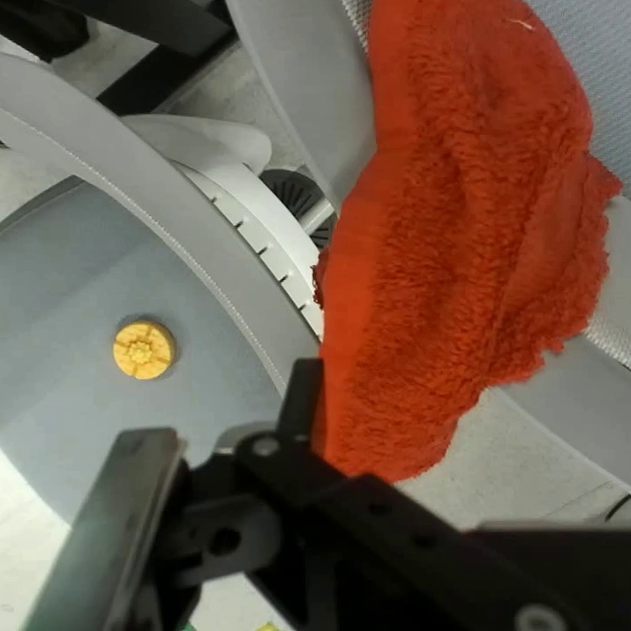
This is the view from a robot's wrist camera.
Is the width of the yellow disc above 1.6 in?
Yes.
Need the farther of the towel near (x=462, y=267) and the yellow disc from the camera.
The yellow disc.
